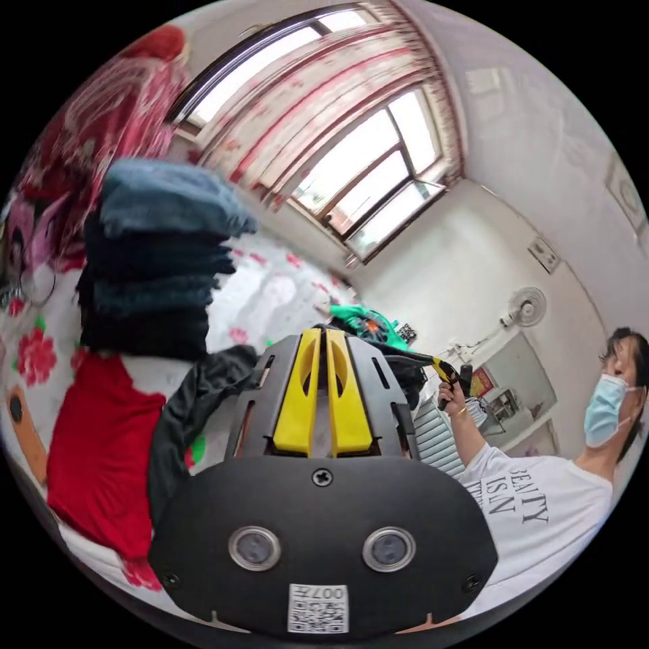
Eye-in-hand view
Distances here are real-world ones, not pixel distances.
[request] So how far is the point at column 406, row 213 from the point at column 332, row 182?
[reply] 1.09 metres.
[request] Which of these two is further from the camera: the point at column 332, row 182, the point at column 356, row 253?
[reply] The point at column 356, row 253.
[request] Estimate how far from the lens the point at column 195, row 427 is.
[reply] 0.33 metres.
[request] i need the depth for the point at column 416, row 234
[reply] 2.32 metres.
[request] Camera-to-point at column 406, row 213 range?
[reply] 2.18 metres.
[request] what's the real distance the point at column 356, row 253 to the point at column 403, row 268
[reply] 0.71 metres.
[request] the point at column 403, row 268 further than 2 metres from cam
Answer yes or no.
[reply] Yes.
